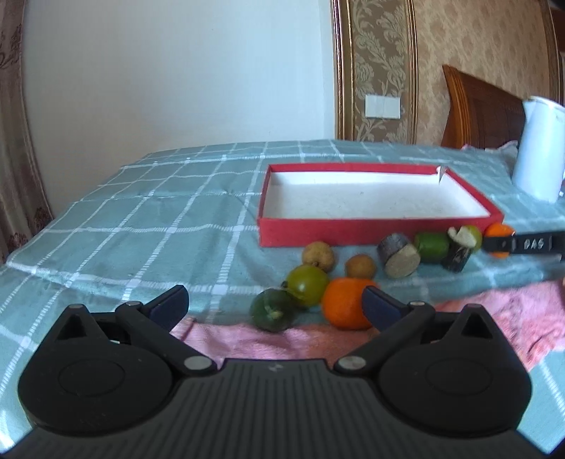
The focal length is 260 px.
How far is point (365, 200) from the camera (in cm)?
36.1
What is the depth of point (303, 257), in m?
0.23
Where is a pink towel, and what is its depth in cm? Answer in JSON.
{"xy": [310, 341], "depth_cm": 15.0}
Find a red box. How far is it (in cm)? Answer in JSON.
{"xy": [332, 203], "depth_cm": 35.6}
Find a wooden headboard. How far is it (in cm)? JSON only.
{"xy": [487, 117], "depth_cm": 98.6}
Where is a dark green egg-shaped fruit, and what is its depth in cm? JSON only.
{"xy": [273, 309], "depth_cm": 15.6}
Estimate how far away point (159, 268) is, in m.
0.25
